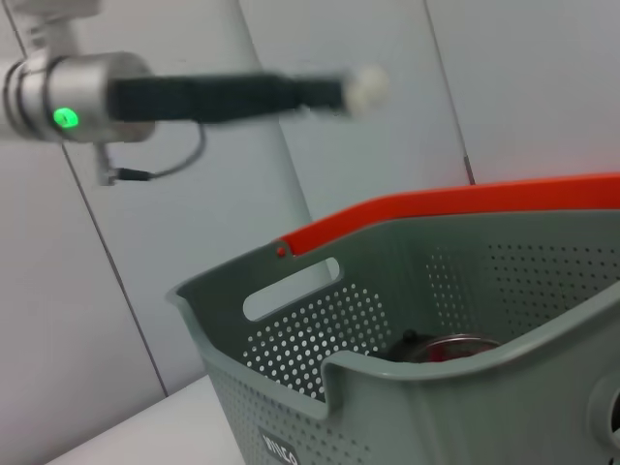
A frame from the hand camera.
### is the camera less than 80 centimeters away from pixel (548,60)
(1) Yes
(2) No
1

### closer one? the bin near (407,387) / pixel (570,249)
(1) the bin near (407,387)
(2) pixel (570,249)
1

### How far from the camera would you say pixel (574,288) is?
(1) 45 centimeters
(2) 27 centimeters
1

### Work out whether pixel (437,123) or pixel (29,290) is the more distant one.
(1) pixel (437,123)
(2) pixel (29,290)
2

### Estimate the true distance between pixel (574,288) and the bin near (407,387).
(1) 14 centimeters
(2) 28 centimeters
2

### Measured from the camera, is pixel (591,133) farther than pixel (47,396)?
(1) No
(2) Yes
1

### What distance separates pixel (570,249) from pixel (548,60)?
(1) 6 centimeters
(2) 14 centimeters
2

